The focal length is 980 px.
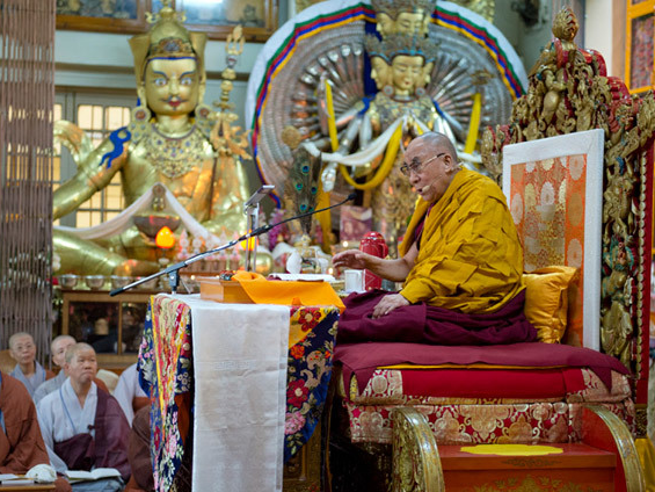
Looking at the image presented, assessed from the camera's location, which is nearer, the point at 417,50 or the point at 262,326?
the point at 262,326

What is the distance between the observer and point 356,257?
3910 millimetres

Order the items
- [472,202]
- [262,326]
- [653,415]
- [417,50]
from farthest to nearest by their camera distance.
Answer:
[417,50] > [653,415] > [472,202] > [262,326]

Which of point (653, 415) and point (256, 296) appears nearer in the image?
point (256, 296)

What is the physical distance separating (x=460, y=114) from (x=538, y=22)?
5.07 ft

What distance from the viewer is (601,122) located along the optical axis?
3865mm

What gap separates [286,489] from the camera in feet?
10.6

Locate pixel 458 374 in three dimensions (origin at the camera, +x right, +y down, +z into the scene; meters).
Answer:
(0.45, 0.44, 3.34)

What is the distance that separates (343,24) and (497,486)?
7.62 meters

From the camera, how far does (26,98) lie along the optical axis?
245 inches

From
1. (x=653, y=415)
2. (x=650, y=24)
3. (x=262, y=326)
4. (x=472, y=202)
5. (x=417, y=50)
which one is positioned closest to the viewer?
(x=262, y=326)

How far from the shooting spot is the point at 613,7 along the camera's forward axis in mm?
8199

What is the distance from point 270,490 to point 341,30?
7670mm

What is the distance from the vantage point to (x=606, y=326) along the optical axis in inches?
148

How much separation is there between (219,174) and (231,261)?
133 centimetres

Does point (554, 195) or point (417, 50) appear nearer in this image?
point (554, 195)

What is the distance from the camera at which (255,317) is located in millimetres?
3028

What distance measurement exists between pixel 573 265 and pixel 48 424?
264 cm

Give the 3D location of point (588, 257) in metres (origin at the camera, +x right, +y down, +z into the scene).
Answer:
(1.02, 0.04, 3.83)

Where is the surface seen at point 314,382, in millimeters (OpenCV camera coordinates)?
(-41, 442, 3176)

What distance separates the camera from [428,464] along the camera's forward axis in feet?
9.76

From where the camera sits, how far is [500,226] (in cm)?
375

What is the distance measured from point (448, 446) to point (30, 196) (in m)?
3.90
